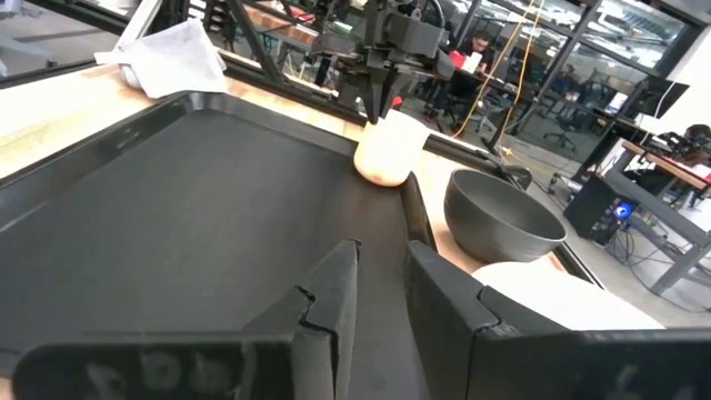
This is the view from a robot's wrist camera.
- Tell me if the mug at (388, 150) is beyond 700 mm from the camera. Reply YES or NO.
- NO
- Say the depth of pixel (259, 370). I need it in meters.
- 0.037 m
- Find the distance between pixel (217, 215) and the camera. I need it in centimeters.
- 33.7 cm
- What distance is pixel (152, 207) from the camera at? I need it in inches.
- 12.3 in
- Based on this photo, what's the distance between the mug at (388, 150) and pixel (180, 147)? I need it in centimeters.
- 25.7 cm
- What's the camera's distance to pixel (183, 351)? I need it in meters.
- 0.036 m
